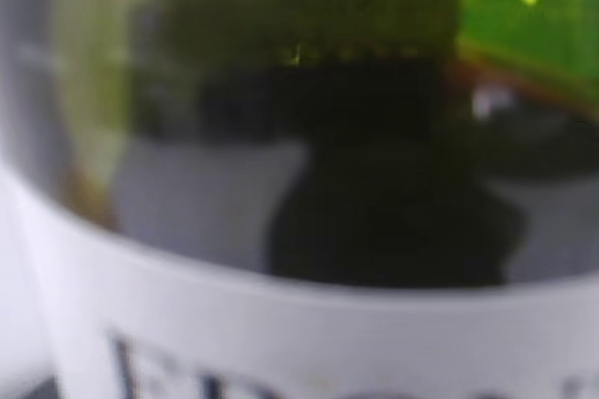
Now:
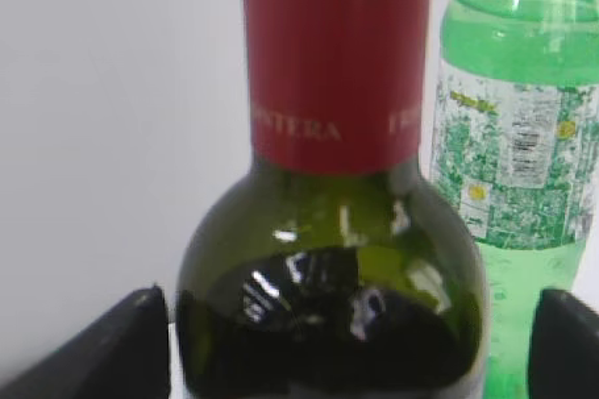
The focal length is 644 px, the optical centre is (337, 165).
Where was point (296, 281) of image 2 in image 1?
moved
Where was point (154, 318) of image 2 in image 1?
on the gripper
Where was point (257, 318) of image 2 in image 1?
moved
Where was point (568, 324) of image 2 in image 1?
on the gripper
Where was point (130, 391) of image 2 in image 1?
on the gripper
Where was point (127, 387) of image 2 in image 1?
on the gripper
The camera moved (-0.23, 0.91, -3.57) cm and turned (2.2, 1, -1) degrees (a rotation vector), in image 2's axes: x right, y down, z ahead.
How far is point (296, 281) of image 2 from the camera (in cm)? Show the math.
Match in image 1: it moved, so can't triangulate
Estimated depth ~ 9.6 cm
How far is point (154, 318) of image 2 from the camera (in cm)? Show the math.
Match in image 1: it moves with the camera, so can't triangulate
Estimated depth ~ 11.0 cm
